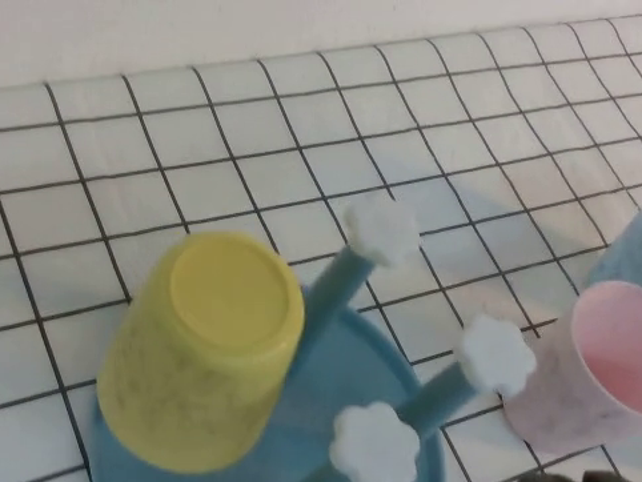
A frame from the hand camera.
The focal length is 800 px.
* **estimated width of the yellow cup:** 6.7cm
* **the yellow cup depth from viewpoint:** 29.7cm
